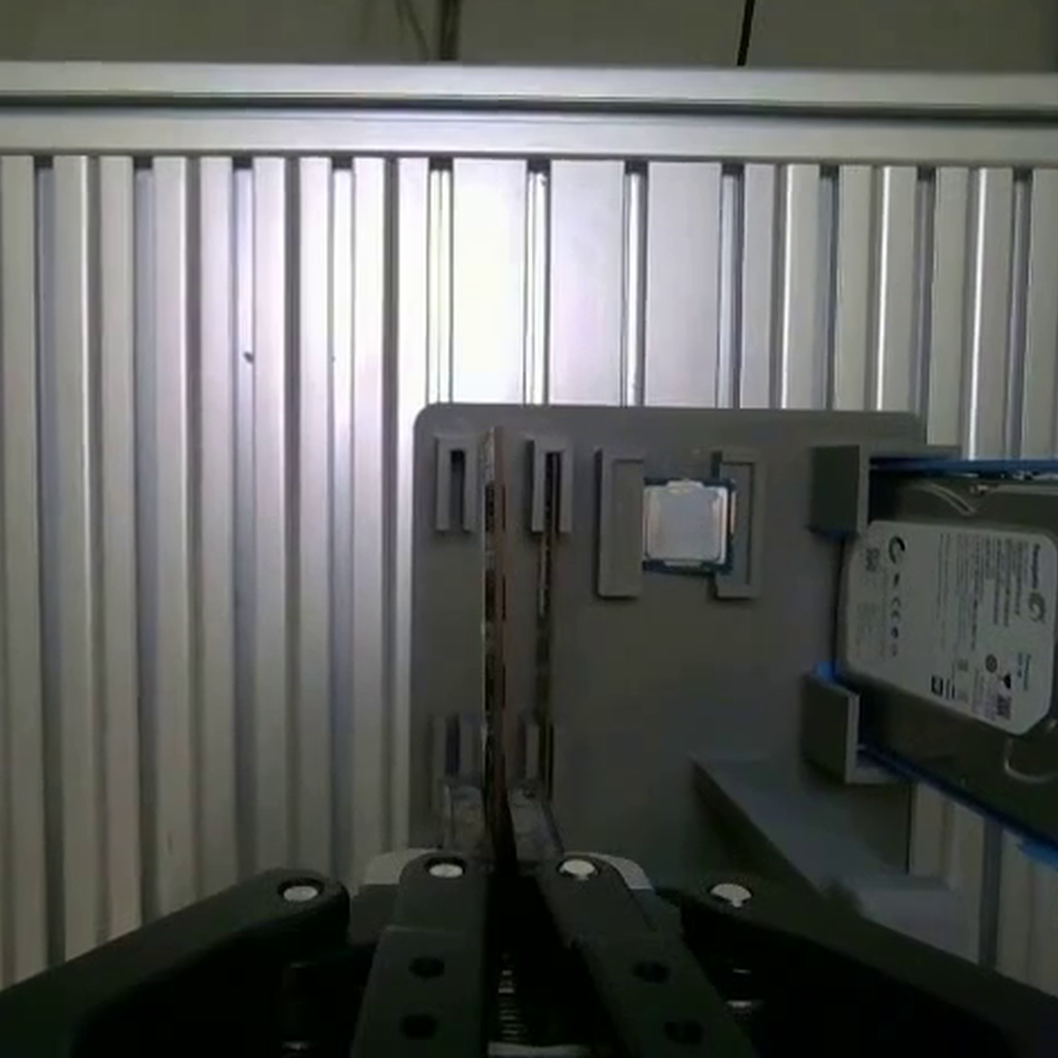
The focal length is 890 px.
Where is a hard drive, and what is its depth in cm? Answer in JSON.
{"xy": [991, 605], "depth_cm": 26.4}
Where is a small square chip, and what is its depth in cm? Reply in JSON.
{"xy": [686, 522], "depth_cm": 34.8}
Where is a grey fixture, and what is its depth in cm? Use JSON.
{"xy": [607, 700], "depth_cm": 36.0}
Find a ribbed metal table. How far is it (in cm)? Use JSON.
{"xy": [156, 540], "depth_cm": 36.1}
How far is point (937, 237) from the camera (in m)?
0.36
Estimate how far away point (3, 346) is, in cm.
35.5
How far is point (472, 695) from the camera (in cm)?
35.8
